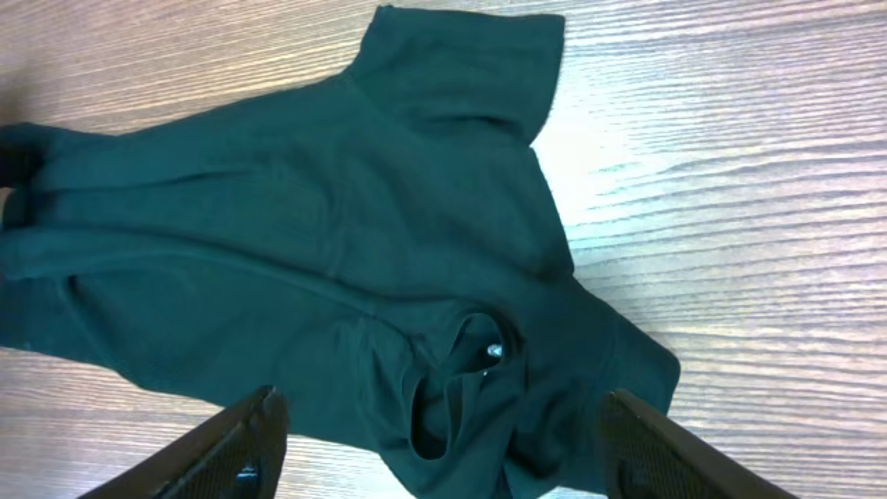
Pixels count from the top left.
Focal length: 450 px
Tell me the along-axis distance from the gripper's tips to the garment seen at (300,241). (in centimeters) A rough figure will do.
27
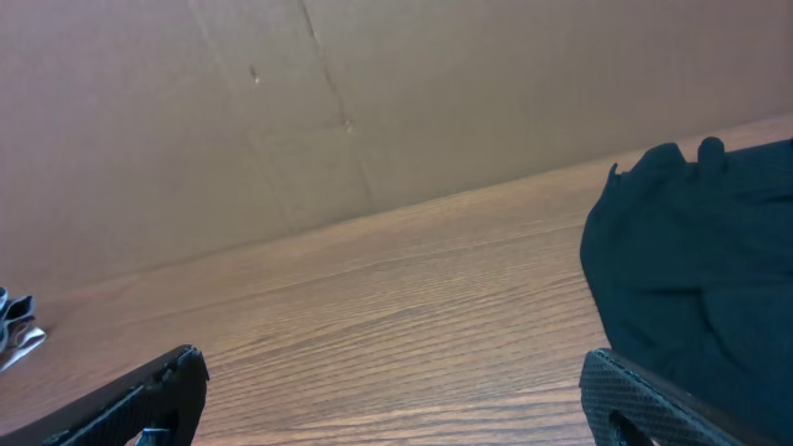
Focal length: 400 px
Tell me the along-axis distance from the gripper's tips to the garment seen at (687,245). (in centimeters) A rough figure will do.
26
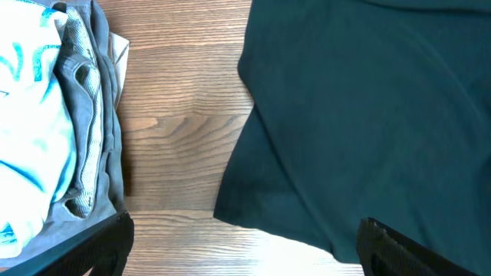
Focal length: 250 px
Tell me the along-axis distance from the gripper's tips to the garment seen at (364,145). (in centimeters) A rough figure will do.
21
